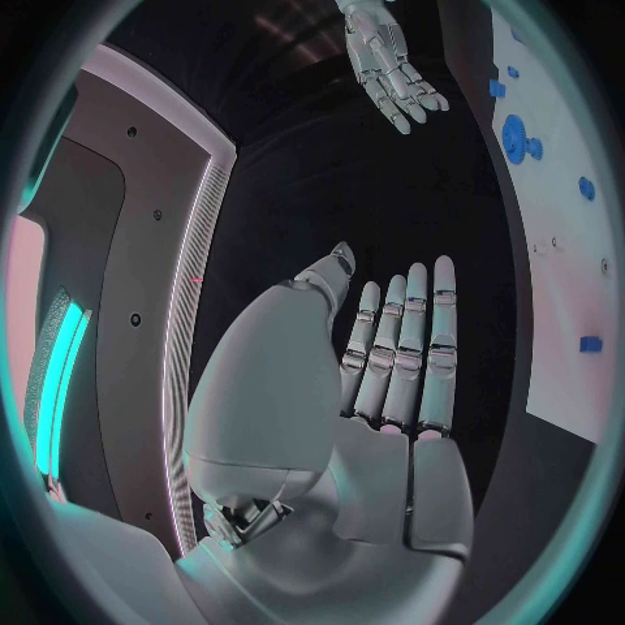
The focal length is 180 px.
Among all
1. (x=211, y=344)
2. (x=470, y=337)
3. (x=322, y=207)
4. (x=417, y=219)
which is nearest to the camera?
(x=470, y=337)

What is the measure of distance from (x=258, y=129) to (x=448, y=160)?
1416mm

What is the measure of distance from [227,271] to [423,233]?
1.07 metres

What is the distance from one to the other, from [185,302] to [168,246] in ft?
1.25

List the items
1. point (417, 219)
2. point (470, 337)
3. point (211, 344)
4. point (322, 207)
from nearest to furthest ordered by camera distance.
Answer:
point (470, 337) < point (417, 219) < point (322, 207) < point (211, 344)

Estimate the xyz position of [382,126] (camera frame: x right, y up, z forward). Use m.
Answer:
(0.311, 0.694, 0.613)

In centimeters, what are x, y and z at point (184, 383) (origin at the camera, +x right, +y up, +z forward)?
(-103.5, -44.6, 112.2)

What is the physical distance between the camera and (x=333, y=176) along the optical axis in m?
0.71

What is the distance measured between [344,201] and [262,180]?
0.65m

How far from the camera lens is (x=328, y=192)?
2.349 ft

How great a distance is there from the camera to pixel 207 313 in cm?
111.0

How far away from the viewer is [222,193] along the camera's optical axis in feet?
4.16

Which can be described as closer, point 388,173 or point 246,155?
point 388,173

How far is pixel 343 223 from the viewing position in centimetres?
66.2

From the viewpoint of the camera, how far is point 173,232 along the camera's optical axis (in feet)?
3.47

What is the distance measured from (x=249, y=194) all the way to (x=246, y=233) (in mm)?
265

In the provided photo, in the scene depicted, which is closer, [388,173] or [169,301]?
[388,173]

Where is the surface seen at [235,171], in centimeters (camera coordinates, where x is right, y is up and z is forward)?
(-68.8, 97.2, 123.5)

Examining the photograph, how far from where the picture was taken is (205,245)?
121.5cm

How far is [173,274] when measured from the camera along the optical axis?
108.9 cm

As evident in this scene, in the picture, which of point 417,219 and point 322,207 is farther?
point 322,207

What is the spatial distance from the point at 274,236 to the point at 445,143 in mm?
863

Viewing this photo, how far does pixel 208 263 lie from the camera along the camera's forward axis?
119.8 centimetres
